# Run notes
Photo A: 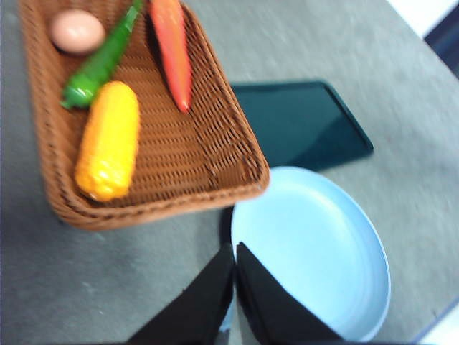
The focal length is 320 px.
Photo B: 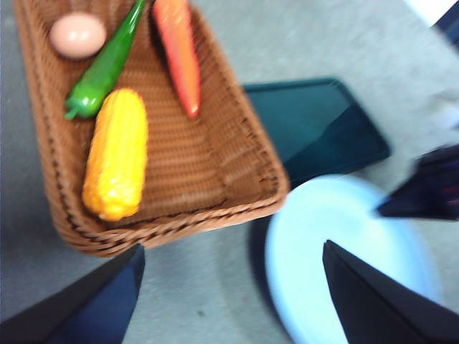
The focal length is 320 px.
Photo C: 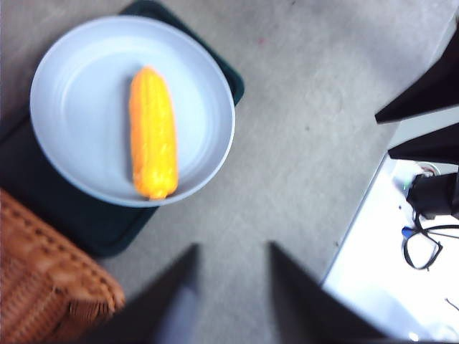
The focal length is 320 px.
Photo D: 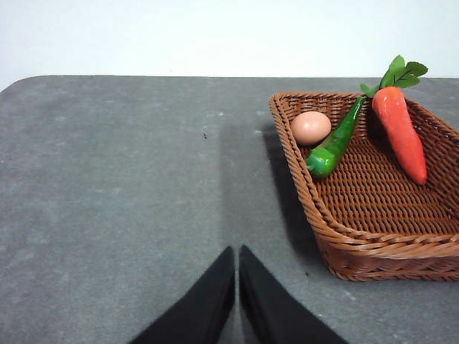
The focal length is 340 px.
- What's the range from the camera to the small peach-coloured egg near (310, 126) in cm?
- ~42.2 centimeters.
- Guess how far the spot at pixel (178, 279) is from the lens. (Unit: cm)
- ~26.8 centimeters.
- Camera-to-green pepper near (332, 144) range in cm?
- ~38.6 centimeters.
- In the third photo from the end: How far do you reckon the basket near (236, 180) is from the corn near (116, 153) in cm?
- ~12.6 centimeters.
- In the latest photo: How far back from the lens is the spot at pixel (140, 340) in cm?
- ~6.9 centimeters.
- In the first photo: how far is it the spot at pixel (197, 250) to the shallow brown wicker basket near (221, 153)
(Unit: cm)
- ~10.9 centimeters.
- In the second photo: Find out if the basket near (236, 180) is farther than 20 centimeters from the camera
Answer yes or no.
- Yes.
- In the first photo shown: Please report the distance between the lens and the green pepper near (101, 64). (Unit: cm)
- ~35.3 centimeters.
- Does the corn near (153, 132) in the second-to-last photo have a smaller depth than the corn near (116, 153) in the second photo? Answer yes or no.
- No.
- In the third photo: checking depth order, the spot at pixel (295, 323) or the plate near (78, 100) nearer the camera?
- The spot at pixel (295, 323).
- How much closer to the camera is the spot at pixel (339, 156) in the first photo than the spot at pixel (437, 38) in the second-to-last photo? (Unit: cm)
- 9.5 centimeters.
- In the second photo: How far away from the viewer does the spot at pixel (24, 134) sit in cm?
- ~30.7 centimeters.
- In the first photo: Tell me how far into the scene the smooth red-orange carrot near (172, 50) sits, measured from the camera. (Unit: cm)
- ~39.5 centimeters.
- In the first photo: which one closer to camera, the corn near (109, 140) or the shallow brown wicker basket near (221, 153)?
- The corn.
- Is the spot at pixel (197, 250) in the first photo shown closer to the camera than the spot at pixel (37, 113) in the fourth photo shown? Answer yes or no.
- Yes.
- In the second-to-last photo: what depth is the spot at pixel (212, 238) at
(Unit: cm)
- ~37.3 centimeters.
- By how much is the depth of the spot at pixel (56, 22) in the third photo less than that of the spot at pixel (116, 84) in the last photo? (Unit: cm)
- 32.0 centimeters.
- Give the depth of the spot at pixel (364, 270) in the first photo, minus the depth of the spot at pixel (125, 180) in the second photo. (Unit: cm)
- 13.2 centimeters.
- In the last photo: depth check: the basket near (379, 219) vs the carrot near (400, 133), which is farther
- The carrot.
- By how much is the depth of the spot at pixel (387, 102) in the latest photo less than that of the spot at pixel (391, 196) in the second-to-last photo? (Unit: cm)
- 6.7 centimeters.
